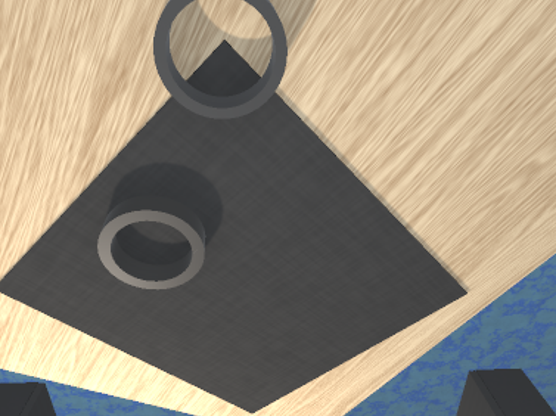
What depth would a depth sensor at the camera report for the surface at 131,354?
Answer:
51 centimeters
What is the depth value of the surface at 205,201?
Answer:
39 centimeters
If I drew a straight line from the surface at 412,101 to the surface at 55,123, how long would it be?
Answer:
29 centimeters
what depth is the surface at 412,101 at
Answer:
36 centimeters
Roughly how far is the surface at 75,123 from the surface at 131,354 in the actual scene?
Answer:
31 centimeters
